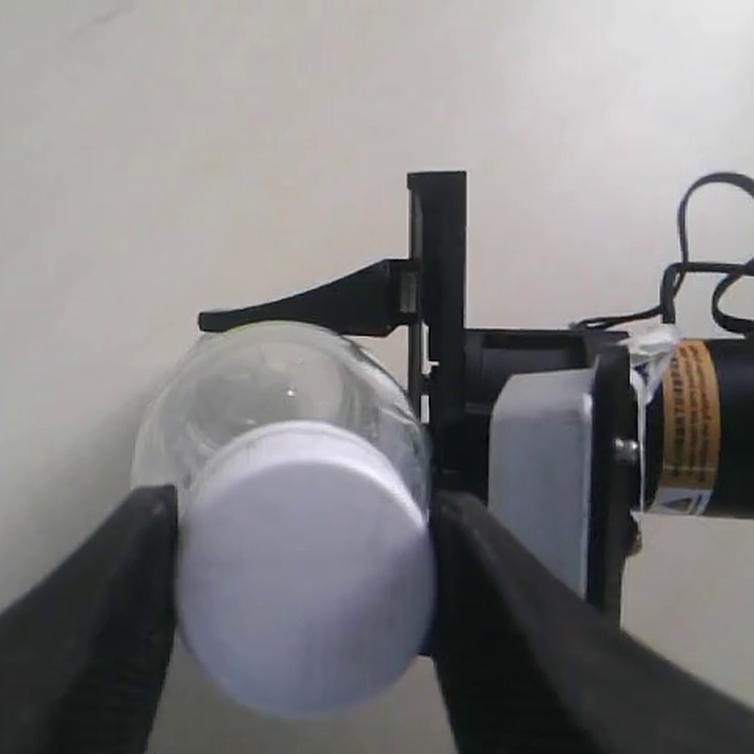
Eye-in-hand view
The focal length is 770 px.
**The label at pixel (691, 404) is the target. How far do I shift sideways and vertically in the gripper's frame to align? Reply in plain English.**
It's 0.107 m right and 0.021 m down in the gripper's frame.

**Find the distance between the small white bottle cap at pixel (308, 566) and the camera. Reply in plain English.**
It's roughly 0.100 m from the lens.

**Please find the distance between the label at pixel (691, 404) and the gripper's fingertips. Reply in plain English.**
0.146 m from the fingertips.

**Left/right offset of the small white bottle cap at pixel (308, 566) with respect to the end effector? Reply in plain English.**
About 0.001 m left, I think.

